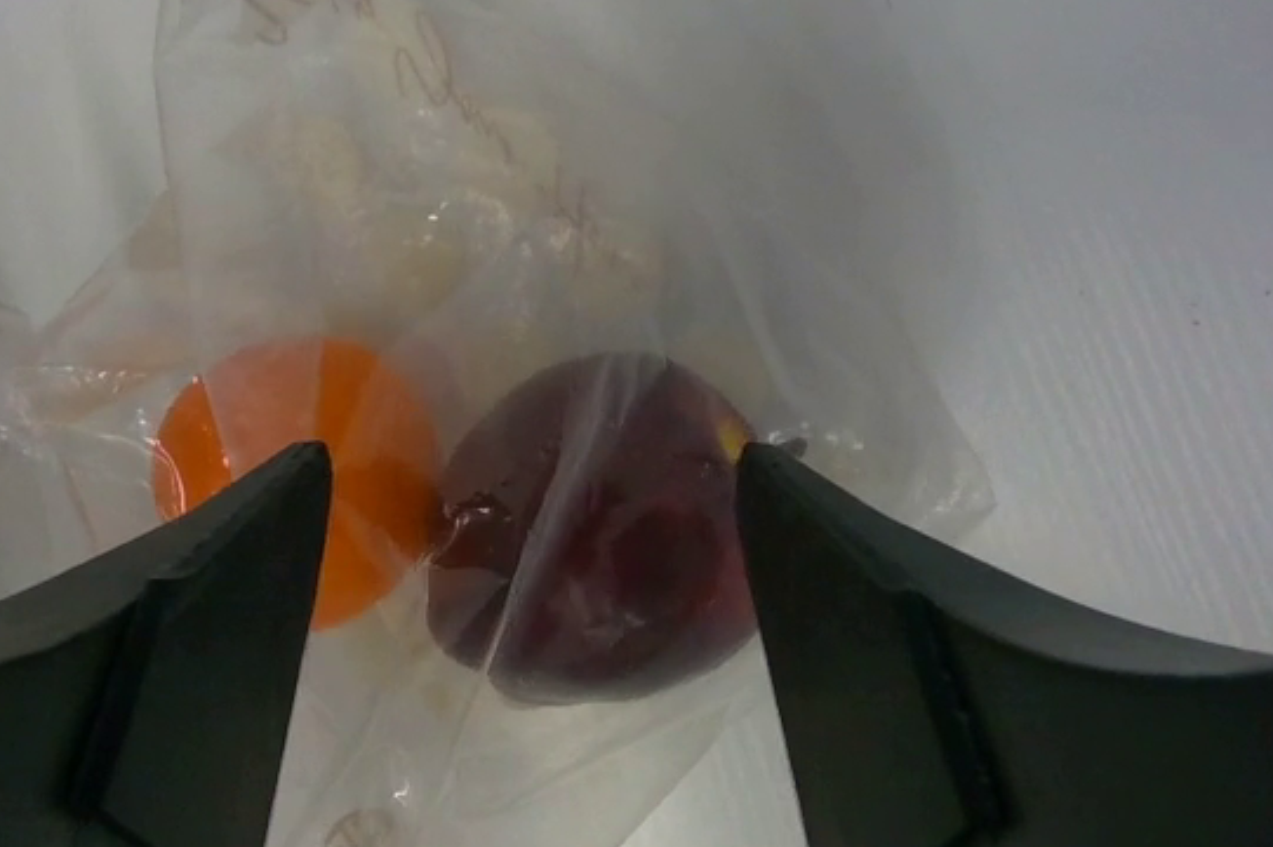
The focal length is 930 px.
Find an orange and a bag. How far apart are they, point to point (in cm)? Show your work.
Orange: pixel (309, 389), depth ≈ 23.7 cm
Bag: pixel (429, 252), depth ≈ 26.6 cm
Gap in the image plane ≈ 4.7 cm
Depth gap = 26.6 − 23.7 = 2.9 cm
Straight-line distance = √(gap in the image plane² + depth gap²) = √(4.7² + 2.9²) = 5.5 cm
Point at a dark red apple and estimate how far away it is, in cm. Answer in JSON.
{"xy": [587, 572], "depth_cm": 20.4}
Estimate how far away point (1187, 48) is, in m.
0.215
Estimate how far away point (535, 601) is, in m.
0.206
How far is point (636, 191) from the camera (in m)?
0.253
